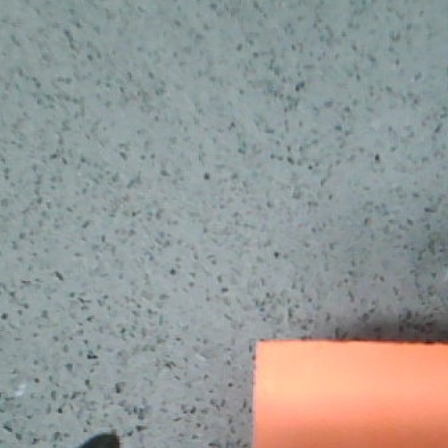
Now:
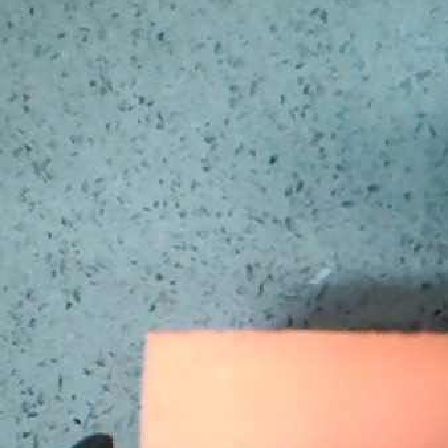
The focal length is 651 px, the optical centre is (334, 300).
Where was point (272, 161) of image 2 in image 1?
out of view
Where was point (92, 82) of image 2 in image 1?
out of view
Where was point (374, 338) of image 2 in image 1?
moved
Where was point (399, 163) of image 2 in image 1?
out of view
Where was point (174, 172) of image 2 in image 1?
out of view
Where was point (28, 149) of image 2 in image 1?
out of view
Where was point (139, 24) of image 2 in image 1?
out of view
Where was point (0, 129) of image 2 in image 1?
out of view
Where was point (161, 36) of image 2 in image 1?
out of view
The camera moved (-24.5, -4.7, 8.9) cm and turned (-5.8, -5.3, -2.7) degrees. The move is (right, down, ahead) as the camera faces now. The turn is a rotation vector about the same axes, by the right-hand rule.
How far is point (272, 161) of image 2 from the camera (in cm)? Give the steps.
Same point in image 1: out of view, so can't triangulate
Depth ≈ 16.6 cm
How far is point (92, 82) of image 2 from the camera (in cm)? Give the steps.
Same point in image 1: out of view, so can't triangulate
Depth ≈ 17.5 cm
